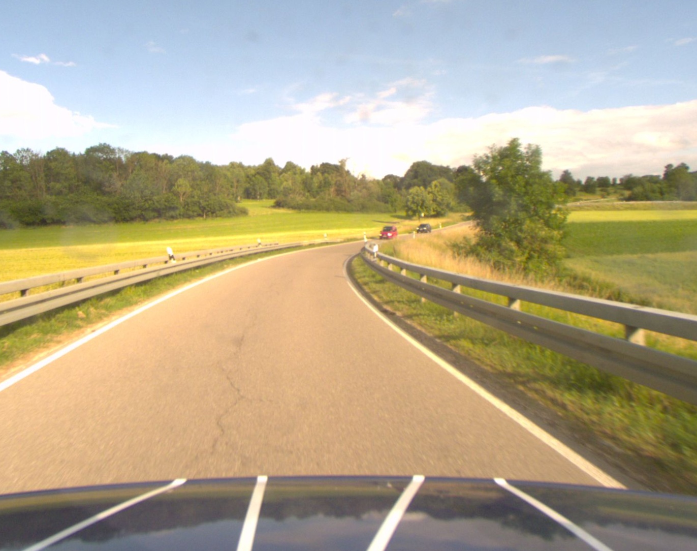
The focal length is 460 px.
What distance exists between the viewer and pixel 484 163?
83.5 feet

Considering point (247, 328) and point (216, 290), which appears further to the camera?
point (216, 290)

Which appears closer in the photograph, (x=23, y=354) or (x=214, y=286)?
(x=23, y=354)

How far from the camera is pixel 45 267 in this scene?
52892mm

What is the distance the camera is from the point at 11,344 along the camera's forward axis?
19.8 ft

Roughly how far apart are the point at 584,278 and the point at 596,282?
279 cm

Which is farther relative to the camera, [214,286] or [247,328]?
[214,286]

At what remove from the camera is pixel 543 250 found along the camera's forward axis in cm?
2350

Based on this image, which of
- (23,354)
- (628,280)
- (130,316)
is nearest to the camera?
(23,354)

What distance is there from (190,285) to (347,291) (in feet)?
17.1

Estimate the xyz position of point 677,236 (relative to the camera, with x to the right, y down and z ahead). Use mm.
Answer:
(50371, -6584, 84468)

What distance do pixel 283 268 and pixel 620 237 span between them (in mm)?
79744

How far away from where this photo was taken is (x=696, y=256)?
53.4 meters

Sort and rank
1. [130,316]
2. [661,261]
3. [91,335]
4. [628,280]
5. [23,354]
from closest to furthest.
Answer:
[23,354]
[91,335]
[130,316]
[628,280]
[661,261]

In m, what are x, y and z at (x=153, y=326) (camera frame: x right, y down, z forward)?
(-3.71, 0.96, 8.21)

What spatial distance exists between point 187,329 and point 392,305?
15.9 feet

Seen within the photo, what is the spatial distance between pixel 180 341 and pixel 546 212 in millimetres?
22876

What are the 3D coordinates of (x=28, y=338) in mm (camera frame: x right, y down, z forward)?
(-4920, 988, 6354)

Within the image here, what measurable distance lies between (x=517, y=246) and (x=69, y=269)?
163 feet

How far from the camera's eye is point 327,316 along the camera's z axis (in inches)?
371

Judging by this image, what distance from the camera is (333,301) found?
11.7 metres

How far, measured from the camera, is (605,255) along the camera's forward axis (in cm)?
5992

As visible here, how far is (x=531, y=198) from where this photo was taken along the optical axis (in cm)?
2442
